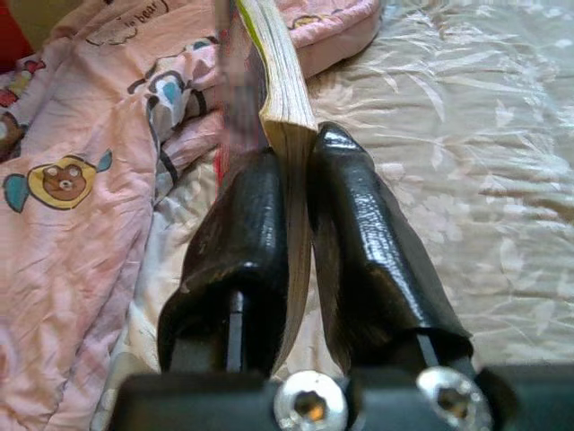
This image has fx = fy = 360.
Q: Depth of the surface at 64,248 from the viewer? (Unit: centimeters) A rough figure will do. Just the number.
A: 38
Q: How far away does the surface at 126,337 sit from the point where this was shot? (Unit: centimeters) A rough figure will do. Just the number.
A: 37
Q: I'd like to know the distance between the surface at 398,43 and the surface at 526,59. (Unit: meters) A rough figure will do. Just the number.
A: 0.19
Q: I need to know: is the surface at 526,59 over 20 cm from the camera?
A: yep
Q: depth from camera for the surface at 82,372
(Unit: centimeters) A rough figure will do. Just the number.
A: 33
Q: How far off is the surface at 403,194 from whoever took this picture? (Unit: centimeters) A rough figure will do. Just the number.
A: 44
